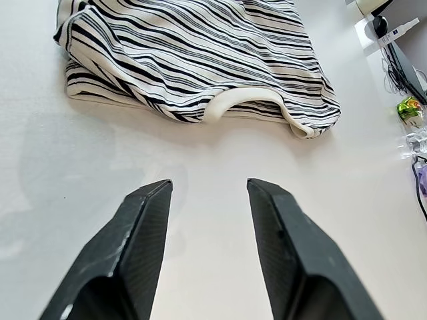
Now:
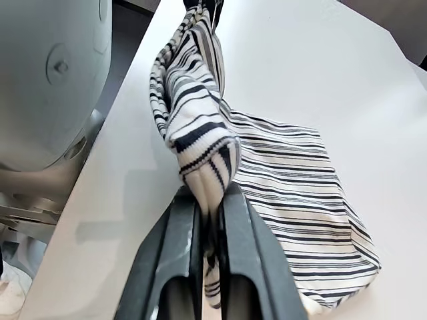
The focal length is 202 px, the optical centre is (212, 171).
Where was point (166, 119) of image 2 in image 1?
moved
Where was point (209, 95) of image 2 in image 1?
moved
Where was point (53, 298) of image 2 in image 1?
out of view
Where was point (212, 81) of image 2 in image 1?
out of view
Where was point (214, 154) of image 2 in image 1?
moved
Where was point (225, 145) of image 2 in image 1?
moved
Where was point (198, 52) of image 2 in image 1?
out of view
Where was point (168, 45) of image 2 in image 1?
out of view
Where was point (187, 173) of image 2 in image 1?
moved
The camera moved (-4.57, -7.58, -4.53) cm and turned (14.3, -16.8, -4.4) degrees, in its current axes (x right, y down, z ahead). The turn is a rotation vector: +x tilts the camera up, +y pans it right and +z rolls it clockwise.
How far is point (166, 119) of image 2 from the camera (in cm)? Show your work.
Match in image 1: it moved, so can't triangulate
Estimated depth ≈ 9.9 cm
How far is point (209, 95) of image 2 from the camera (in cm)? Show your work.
Match in image 1: it moved, so can't triangulate
Estimated depth ≈ 9.0 cm
